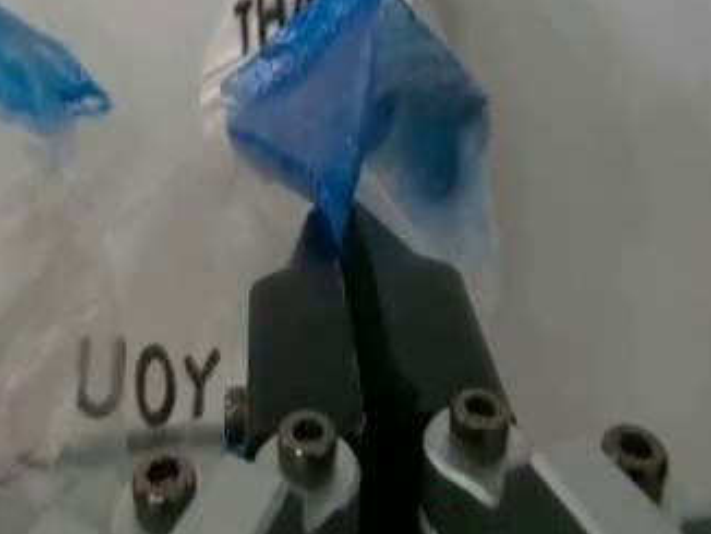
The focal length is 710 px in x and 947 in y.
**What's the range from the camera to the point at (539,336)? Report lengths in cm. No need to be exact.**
47 centimetres

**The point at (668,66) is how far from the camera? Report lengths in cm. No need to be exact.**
43 centimetres

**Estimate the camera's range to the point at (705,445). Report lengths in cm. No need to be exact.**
44 centimetres

